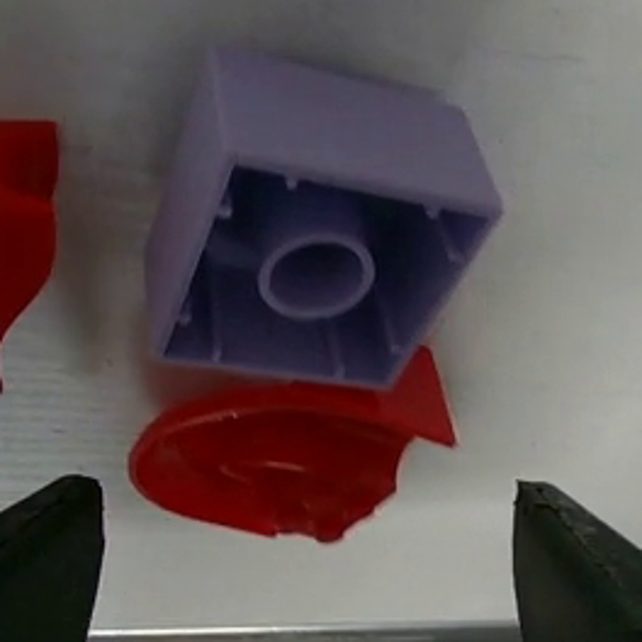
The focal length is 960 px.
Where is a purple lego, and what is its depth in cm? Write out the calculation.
Location: (331, 203)
Endpoints: (166, 195), (464, 265)
Size in pixels = √((464 - 166)² + (265 - 195)²) = 306 px
Actual size ≈ 3.4 cm
Distance from the camera = focal length × actual size / size in pixels = 960 × 3.4 / 306 = 10.7 cm
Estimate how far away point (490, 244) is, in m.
0.139
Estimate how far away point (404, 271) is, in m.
0.114
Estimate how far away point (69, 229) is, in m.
0.124
